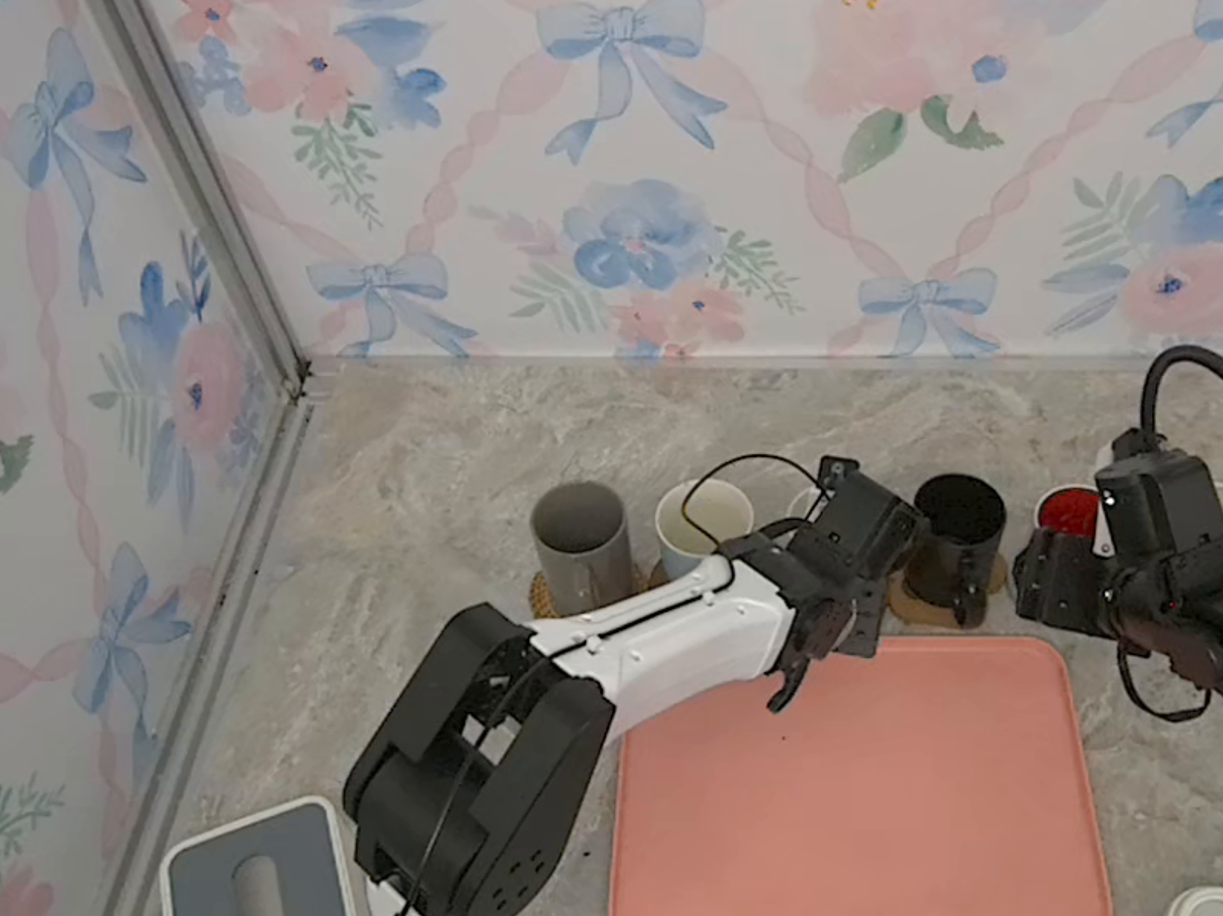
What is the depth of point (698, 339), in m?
1.243
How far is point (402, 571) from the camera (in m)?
1.064
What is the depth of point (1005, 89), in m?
1.020
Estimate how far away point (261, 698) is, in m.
0.987
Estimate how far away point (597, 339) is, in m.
1.240
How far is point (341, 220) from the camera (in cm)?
112.1
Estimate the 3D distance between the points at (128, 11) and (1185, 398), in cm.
103.6
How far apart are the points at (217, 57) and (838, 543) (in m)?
0.703
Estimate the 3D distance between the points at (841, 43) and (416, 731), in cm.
70.5
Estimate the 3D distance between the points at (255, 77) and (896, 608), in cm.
73.4
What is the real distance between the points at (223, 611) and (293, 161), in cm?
42.9
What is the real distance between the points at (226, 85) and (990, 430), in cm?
78.4
